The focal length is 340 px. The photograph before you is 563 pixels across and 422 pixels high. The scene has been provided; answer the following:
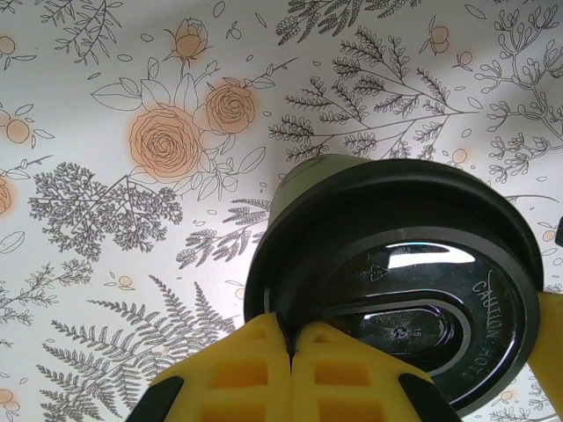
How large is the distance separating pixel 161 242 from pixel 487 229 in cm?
17.7

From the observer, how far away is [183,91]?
0.184 metres

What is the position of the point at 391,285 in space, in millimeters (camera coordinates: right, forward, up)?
(28, 88, -19)

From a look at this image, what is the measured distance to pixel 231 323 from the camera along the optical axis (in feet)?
0.755

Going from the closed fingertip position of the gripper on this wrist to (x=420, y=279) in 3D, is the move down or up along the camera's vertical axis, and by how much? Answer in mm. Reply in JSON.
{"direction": "up", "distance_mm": 17}

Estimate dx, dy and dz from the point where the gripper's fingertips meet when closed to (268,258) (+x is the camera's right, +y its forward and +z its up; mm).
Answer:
(-6, 2, 21)

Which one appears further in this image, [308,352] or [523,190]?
[523,190]

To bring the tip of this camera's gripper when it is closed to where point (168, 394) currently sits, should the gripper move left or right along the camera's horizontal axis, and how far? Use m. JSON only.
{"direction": "left", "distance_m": 0.022}

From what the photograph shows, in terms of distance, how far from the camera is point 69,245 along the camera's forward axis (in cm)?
20.5

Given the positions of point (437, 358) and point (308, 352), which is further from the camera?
point (437, 358)

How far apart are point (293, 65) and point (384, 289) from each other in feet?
0.458

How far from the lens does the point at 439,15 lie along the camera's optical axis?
18.2 centimetres

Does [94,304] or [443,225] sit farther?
[94,304]

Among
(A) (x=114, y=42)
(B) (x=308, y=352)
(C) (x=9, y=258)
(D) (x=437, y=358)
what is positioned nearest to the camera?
(B) (x=308, y=352)

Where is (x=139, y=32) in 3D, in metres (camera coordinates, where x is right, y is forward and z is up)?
(-0.074, 0.174, 0.092)

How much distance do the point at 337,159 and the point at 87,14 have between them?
5.75 inches

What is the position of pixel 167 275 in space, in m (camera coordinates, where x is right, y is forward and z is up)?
(-0.074, 0.216, -0.040)

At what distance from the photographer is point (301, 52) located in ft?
0.600

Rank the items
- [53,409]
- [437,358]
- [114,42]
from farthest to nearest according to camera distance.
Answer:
[53,409] > [114,42] > [437,358]

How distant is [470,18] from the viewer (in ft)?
0.604

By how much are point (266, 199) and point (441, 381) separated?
0.133 meters

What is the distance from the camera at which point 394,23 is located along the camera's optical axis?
18.2cm

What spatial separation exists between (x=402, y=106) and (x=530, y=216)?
117 millimetres

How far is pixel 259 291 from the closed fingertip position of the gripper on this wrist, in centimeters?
1.6

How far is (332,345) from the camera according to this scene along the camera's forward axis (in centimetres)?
7.6

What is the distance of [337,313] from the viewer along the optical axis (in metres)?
0.088

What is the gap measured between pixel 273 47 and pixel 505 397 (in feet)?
1.020
